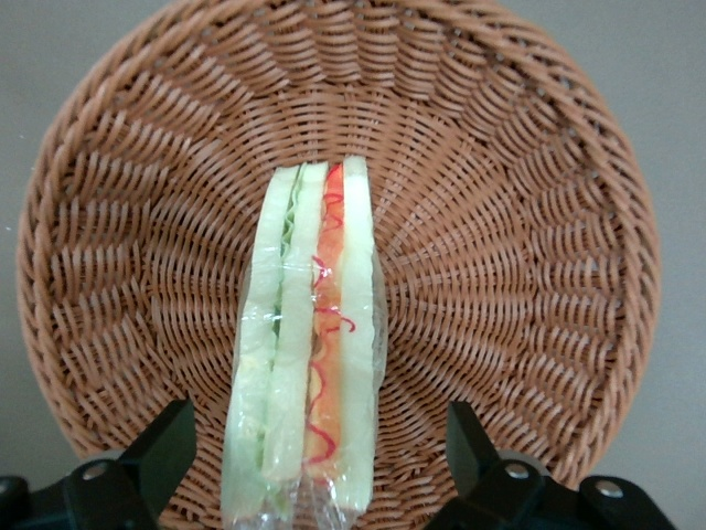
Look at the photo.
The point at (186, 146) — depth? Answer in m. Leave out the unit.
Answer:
0.222
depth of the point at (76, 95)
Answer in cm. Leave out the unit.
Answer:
18.1
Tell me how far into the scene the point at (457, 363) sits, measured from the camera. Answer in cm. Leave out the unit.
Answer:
24.1
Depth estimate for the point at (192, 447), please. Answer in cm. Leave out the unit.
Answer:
14.8
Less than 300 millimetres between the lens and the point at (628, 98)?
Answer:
Yes
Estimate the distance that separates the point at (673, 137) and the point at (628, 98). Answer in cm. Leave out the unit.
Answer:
3.4
